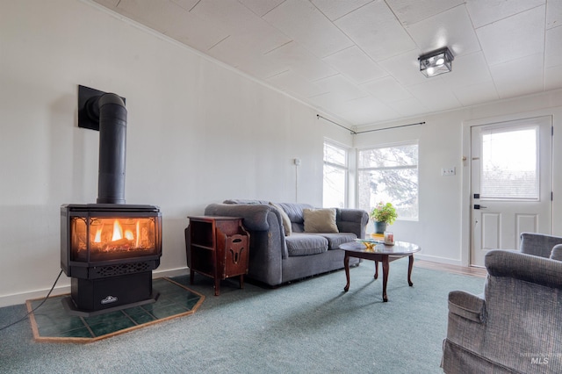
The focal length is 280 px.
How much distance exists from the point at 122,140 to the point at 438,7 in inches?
111

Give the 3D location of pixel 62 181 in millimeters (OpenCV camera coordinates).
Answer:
(-1795, -47, 2320)

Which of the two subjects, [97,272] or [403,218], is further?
[403,218]

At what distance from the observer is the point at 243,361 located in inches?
58.2

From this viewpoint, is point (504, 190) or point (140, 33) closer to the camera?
point (140, 33)

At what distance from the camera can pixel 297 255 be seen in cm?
287

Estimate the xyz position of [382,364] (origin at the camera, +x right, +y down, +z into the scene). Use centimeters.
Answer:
(53, 93, 148)

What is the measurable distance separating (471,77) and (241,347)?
3979mm

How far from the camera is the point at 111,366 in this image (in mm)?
1399

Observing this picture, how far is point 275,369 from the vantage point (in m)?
1.42

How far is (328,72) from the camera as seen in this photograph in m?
3.57

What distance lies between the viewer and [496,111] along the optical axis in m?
4.27

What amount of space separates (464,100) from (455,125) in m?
0.44

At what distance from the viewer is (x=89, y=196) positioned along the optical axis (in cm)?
245

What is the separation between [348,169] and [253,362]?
189 inches

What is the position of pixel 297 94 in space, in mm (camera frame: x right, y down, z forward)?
(250, -1424, 4336)

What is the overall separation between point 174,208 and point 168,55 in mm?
1615

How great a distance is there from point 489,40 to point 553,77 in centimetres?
156

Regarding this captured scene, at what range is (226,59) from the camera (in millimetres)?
3332

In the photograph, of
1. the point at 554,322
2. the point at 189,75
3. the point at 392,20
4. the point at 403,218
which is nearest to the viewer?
the point at 554,322

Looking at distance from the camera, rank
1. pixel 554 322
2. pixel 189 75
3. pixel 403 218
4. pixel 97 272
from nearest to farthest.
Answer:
pixel 554 322 → pixel 97 272 → pixel 189 75 → pixel 403 218

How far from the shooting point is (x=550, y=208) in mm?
3787
